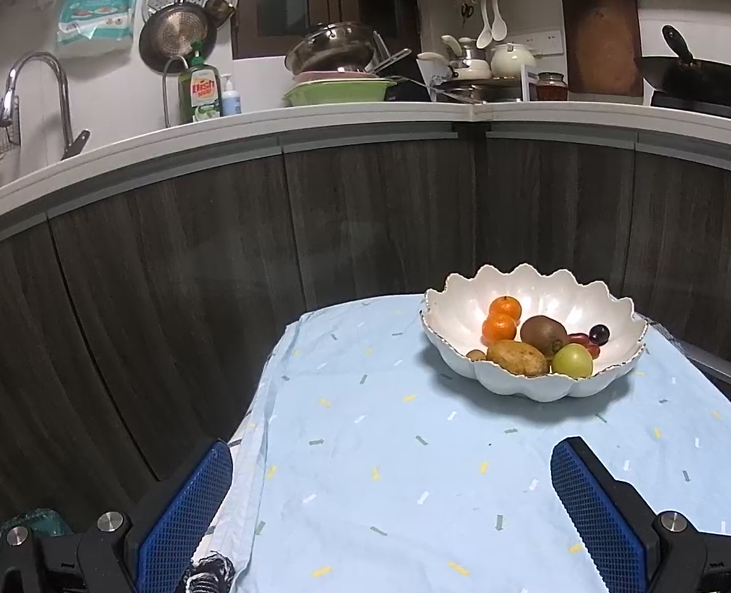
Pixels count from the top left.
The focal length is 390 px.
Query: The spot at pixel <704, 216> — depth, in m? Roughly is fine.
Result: about 0.42m
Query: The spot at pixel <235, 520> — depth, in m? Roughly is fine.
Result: about 0.27m
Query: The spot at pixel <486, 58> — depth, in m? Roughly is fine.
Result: about 1.16m
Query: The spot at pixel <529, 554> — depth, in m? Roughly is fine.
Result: about 0.22m
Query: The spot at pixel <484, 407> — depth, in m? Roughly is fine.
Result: about 0.38m
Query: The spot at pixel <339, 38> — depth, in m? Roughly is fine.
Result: about 0.89m
